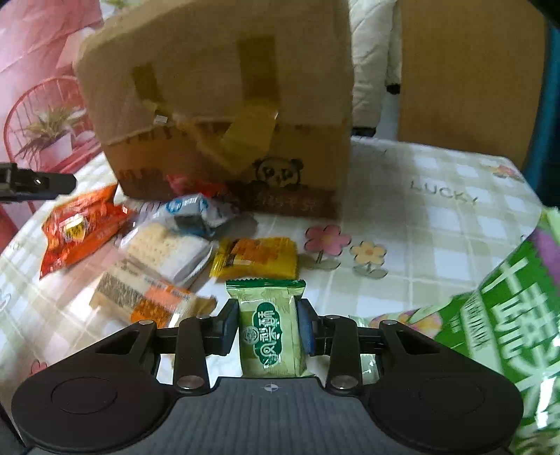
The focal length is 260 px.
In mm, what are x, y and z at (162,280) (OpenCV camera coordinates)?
(-87, 29, 197)

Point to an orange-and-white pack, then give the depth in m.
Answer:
(143,302), 0.173 m

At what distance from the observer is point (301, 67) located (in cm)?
15.1

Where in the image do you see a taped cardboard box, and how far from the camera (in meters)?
[224, 102], 0.187 meters

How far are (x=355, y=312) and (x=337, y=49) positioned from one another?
0.610 ft

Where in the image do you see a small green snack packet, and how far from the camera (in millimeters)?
[271, 327], 112 millimeters

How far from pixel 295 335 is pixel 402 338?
1.90 inches

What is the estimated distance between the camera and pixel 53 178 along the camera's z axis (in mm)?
152

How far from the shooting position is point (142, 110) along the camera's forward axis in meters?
0.211

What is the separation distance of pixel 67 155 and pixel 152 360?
1.052 metres

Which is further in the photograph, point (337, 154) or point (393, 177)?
point (393, 177)

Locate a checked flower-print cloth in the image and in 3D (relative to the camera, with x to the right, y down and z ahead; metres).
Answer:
[437,228], at (0.165, -0.016, 0.220)

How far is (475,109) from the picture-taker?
344 millimetres

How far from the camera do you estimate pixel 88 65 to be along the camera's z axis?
0.178 meters

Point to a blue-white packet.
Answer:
(190, 209)

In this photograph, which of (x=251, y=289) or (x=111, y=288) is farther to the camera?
(x=111, y=288)

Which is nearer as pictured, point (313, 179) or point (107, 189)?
point (313, 179)

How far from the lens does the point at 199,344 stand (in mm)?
76

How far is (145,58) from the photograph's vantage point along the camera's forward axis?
0.166 meters

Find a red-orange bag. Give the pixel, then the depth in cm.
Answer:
[79,225], 22.3 cm

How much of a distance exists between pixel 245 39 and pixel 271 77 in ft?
0.119

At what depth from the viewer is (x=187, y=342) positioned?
0.076 meters

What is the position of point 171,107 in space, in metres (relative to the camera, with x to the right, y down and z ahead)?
(-0.090, -0.124, 0.202)
